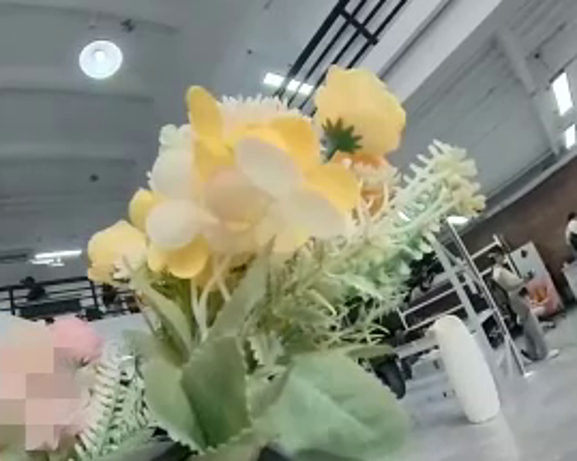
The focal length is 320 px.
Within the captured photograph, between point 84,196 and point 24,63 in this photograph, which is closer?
point 24,63

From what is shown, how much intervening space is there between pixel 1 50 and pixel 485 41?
518.4 centimetres

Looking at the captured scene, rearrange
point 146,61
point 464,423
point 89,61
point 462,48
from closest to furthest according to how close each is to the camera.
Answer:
point 464,423, point 462,48, point 89,61, point 146,61

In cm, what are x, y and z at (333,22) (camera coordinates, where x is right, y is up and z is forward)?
(44.3, 182.9, 269.9)

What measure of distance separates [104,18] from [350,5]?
3120mm

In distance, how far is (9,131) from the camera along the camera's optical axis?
12.600 feet

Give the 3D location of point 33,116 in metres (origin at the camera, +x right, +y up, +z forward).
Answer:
(-3.772, 1.887, 3.931)

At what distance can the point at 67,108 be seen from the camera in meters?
4.184

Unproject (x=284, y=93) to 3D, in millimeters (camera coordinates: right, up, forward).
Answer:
(-15, 1415, 3288)

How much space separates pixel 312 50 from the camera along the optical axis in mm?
2894

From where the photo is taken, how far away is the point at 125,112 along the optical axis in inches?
189.59

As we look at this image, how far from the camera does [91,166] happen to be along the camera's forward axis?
5156mm

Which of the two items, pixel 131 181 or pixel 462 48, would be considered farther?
pixel 131 181

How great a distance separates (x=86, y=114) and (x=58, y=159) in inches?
39.61

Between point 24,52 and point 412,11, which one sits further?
point 24,52

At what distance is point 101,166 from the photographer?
5296 millimetres

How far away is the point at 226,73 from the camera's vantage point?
4155 mm

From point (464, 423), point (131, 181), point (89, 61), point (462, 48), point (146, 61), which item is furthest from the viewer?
point (131, 181)

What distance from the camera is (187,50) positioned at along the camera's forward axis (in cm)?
440.1

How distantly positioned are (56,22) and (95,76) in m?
1.262

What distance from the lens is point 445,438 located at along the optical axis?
0.481m

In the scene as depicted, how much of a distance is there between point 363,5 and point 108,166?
4.909 meters

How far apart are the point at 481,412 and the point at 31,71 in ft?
17.979
